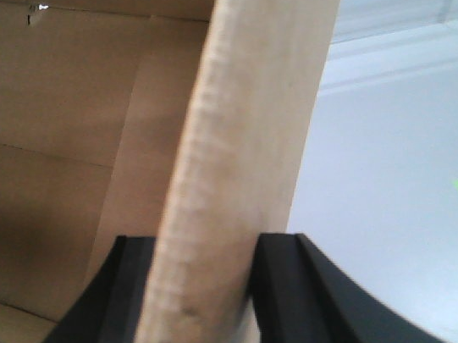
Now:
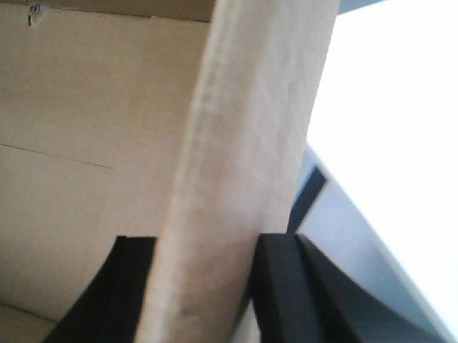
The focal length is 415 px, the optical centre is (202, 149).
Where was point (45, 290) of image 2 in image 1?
[48, 290]
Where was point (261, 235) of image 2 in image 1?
on the gripper
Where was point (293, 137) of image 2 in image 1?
[294, 138]
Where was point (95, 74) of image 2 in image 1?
[97, 76]
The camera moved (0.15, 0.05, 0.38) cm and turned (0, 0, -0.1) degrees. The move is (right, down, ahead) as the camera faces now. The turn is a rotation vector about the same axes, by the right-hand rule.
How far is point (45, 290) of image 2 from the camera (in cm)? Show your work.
Same point in image 1: (48, 290)
Lens distortion: small
Corrected for the turn = (48, 290) rotated by (0, 0, 0.1) degrees = (48, 290)
Parallax in x = 48 - 45 = 3 px, too small to triangulate
Estimated depth: about 34.6 cm
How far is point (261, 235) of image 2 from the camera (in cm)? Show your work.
Same point in image 1: it moves with the camera, so can't triangulate
Estimated depth: about 10.6 cm
